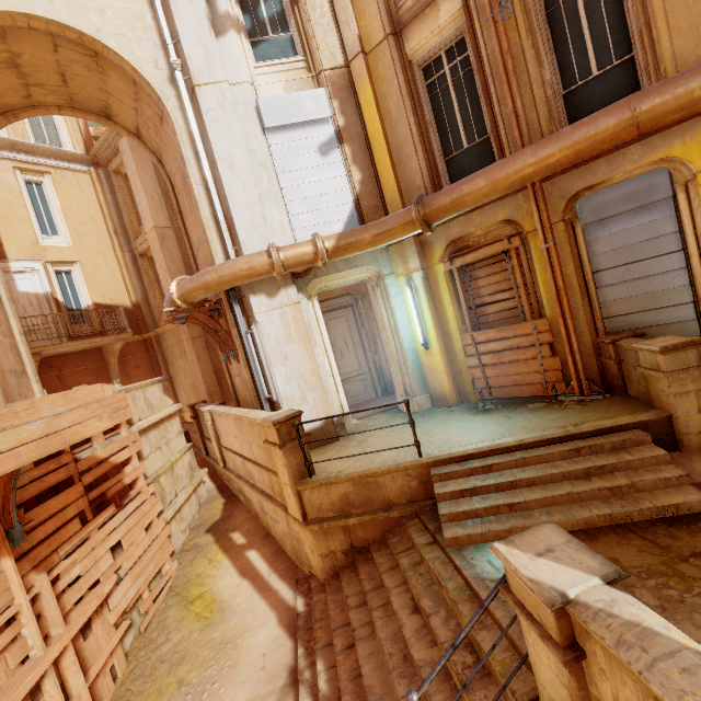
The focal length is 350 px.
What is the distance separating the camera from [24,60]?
23.3 ft

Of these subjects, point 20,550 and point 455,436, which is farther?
point 455,436

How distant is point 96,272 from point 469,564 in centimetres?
1820

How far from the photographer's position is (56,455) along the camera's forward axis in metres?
5.65

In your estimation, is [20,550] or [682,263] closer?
[20,550]

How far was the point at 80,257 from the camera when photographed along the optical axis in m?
15.2

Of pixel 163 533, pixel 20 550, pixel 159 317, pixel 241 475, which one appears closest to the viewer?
pixel 20 550

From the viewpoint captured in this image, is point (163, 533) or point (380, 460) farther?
point (163, 533)

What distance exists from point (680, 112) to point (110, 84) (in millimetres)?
10509

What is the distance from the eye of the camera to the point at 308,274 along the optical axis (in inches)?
302

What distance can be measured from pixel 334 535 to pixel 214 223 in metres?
6.67

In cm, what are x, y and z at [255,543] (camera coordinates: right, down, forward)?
(-218, 446, 808)

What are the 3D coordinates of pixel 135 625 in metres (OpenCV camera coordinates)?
(-3.91, 5.00, 6.37)

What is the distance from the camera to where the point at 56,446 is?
3729 mm

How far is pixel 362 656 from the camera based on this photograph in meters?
4.25

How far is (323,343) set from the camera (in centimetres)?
802

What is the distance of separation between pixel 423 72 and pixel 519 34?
2.07 meters

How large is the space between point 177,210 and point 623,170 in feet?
32.4

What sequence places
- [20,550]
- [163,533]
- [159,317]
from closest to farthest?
[20,550] → [163,533] → [159,317]

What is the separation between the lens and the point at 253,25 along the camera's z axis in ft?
25.8

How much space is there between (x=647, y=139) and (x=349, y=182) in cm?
518

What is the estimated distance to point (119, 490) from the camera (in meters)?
6.64

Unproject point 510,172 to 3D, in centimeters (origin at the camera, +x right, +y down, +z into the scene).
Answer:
(248, -275, 542)
